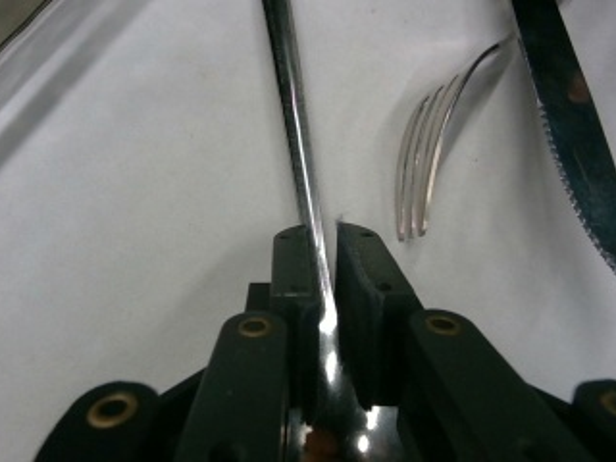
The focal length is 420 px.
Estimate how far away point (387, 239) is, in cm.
11.6
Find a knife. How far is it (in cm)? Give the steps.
Location: (572, 129)
Edge pixels: (556, 166), (609, 148)
Apparent size = sqrt((609 - 556)^2 + (166 - 148)^2) = 56 px
Physical size ≈ 1.4 cm
Distance from the camera = focal length * physical size / apparent size = 420 * 1.4 / 56 = 10.5 cm
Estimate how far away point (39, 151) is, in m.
0.122
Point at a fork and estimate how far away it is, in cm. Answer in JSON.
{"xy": [420, 151], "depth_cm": 12.3}
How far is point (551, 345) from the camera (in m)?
0.109
